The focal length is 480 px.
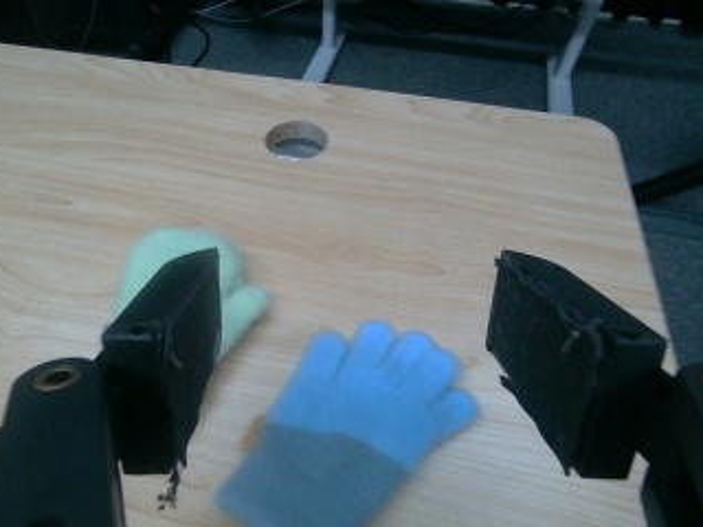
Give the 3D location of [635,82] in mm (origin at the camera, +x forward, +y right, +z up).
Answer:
(1641, 925, 594)

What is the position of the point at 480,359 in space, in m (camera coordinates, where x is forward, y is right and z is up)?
(0.270, 0.070, -0.053)

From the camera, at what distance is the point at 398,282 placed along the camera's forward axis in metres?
0.299

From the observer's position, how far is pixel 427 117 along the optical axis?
16.10 inches

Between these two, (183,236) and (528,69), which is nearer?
(183,236)

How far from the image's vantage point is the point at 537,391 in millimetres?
85

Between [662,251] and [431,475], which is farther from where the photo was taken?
[662,251]

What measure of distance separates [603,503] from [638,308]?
0.122 m

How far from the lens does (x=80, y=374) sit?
6.2 centimetres

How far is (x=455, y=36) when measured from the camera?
175.3cm

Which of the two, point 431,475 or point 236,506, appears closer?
point 236,506

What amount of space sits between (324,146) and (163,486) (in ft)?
0.865

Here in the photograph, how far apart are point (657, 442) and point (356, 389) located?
0.182 metres

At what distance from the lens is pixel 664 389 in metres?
0.069

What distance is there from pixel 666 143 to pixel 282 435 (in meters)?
1.581

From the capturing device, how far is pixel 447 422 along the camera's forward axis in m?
0.237

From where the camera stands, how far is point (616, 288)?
30.7cm
